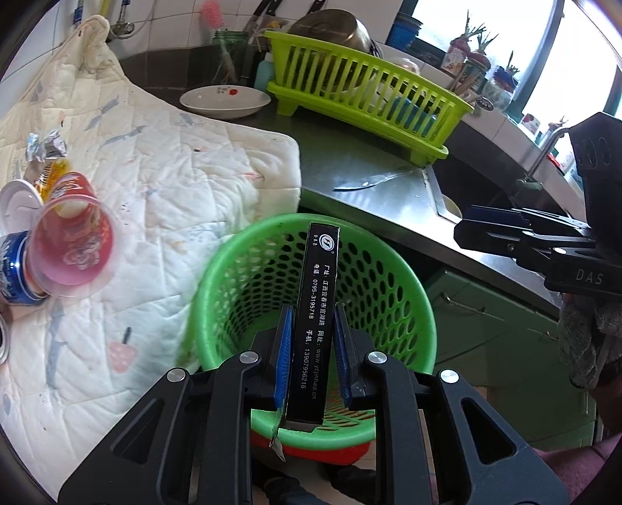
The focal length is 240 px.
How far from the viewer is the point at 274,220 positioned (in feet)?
0.939

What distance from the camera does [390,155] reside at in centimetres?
43.8

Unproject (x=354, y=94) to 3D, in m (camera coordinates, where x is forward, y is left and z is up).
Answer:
(0.370, -0.077, 0.290)

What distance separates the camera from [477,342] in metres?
0.498

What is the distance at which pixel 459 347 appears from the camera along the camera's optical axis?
0.526 meters

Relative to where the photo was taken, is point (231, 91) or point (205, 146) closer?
point (205, 146)

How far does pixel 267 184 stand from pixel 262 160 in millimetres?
36

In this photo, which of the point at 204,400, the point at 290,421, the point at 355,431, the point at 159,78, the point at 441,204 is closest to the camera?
the point at 204,400

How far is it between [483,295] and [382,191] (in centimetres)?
27.6

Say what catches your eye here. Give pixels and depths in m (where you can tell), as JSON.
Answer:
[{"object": "red plastic cup", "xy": [74, 241]}, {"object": "green basket", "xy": [218, 272], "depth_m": 0.228}, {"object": "blue can", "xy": [16, 268]}, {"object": "quilted cloth", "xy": [175, 175], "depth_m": 0.237}, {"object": "narrow black box", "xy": [316, 319], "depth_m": 0.112}, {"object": "crumpled foil wrapper", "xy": [45, 146]}]

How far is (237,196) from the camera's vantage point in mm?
251

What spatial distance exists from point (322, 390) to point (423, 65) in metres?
0.794

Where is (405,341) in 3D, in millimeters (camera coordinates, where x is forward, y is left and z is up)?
(279, -120, -117)

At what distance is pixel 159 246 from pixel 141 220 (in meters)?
0.042

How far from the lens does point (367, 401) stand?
6.4cm

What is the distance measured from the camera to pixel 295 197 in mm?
291

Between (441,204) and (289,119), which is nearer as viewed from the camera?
(441,204)

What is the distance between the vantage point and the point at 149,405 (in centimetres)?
4.9
